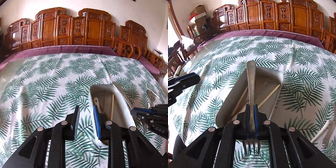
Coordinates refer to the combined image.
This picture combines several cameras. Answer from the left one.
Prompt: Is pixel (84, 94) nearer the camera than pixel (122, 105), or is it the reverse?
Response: Pixel (122, 105) is closest.

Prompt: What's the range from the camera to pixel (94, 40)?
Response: It's roughly 110.9 centimetres from the lens.

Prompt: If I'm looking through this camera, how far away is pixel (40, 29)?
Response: Looks like 90.1 centimetres.

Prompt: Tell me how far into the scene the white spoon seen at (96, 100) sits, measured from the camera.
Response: 28.4 centimetres, roughly.

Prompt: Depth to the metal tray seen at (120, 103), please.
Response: Estimated at 27.7 centimetres.

